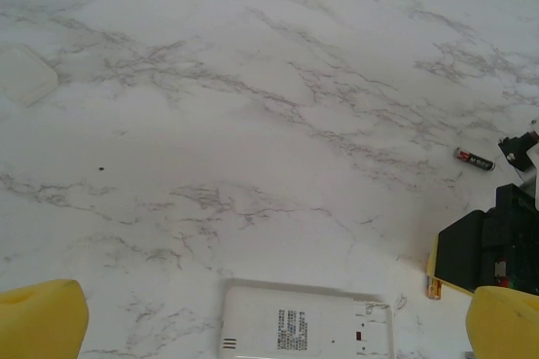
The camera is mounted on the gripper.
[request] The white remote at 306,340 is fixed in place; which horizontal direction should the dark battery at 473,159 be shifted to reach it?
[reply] Left
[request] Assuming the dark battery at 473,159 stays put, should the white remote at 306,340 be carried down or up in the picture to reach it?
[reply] Up
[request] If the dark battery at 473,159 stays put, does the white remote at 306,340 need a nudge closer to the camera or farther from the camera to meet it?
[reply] Farther
